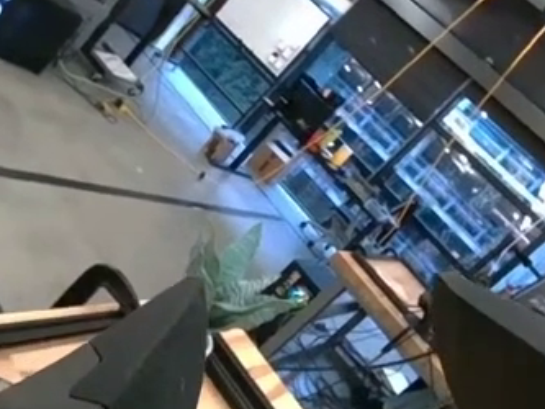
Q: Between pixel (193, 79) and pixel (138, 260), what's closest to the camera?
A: Pixel (138, 260).
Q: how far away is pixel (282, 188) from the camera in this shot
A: 5.13 metres.
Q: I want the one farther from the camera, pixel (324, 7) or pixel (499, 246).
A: Pixel (324, 7).
